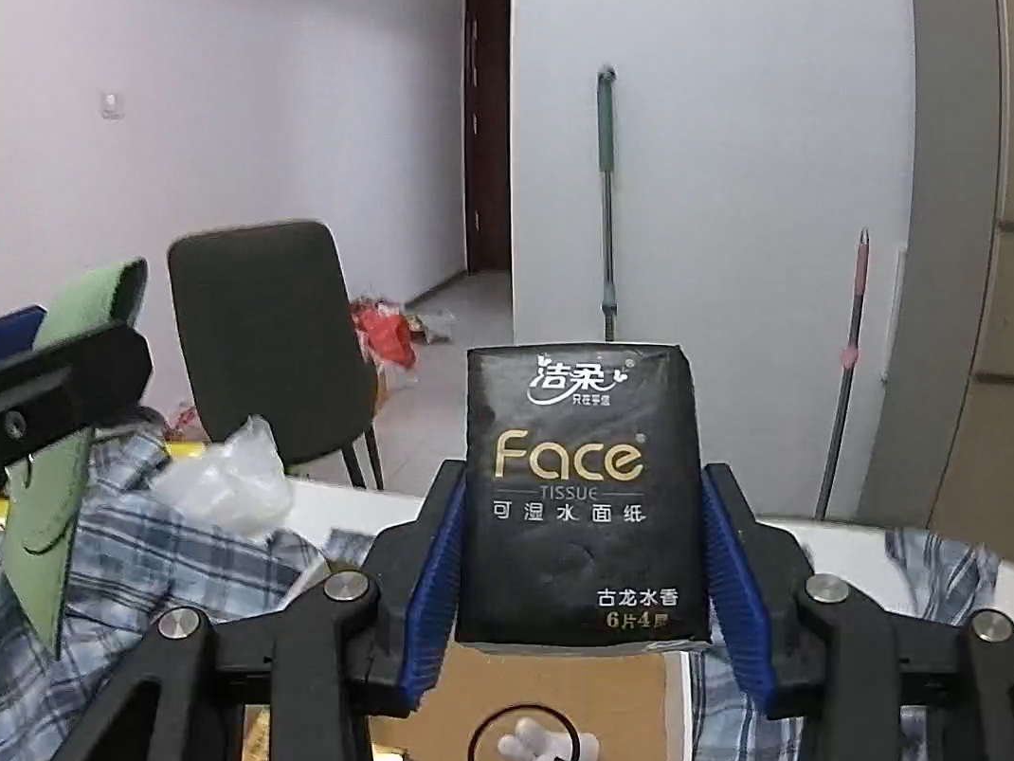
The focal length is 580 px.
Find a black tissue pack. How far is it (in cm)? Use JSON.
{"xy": [583, 469], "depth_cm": 11.0}
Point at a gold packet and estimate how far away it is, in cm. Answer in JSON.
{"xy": [389, 760], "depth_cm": 22.5}
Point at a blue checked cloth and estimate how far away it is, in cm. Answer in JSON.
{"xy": [131, 542], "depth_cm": 30.5}
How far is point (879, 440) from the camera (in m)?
1.303
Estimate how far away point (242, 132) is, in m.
1.948
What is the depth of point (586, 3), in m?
1.213
